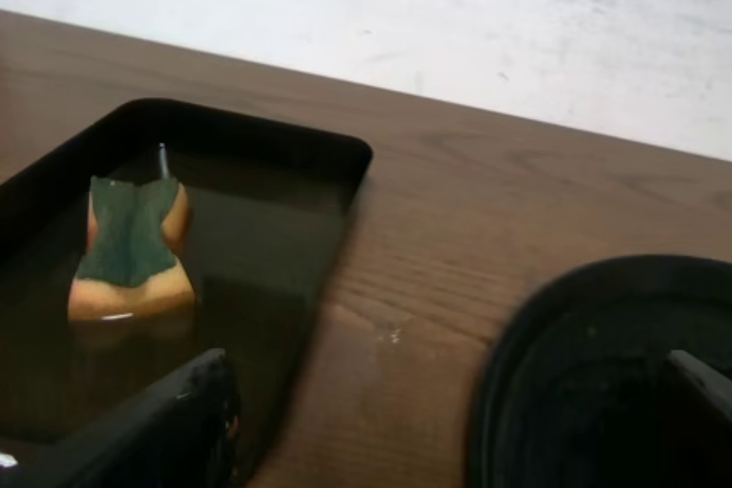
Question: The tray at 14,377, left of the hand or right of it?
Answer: Left

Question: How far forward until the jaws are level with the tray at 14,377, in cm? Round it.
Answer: ~11 cm

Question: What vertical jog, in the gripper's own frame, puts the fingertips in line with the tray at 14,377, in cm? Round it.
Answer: 11 cm down

